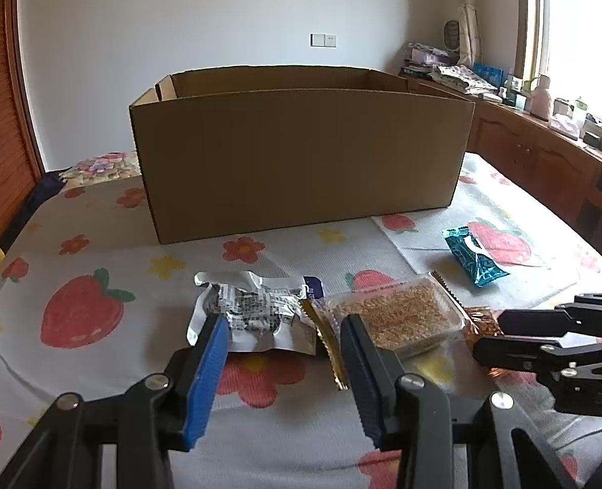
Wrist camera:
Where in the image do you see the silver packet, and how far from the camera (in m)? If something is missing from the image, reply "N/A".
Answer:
(257,316), 0.173 meters
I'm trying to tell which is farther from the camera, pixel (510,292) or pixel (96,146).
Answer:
Pixel (96,146)
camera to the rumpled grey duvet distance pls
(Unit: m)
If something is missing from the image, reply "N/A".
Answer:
N/A
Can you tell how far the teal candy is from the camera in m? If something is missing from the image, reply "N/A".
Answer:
About 0.227 meters
